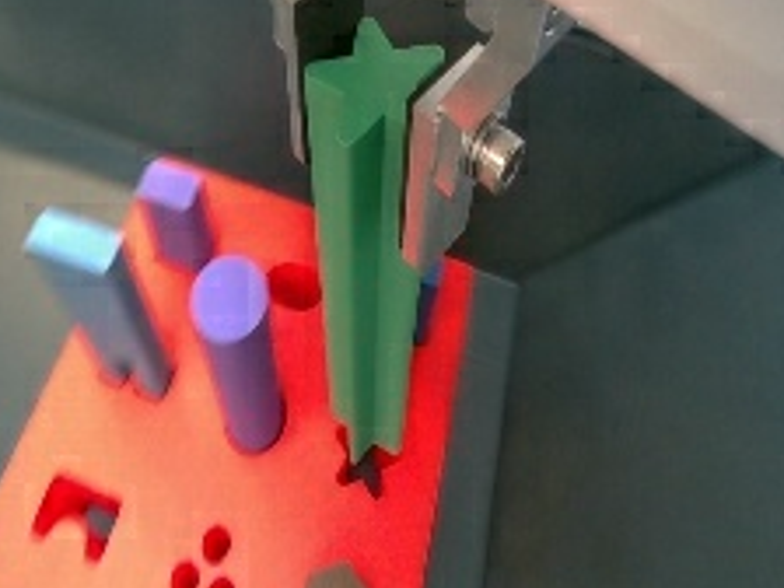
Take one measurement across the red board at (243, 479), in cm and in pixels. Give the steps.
True size ≈ 23.1 cm
Opposite edges: (23, 441), (433, 513)
Apparent size = √((433 - 23)² + (513 - 441)²) = 416 px
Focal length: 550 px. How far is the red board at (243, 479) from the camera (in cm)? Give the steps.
Distance from the camera = focal length · true size / apparent size = 550 · 23.1 / 416 = 30.5 cm
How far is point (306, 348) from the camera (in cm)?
33.5
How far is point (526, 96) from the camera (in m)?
0.338
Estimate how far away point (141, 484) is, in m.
0.298
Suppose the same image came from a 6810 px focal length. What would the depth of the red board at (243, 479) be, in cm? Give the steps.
Distance from the camera = focal length · true size / apparent size = 6810 · 23.1 / 416 = 378.2 cm
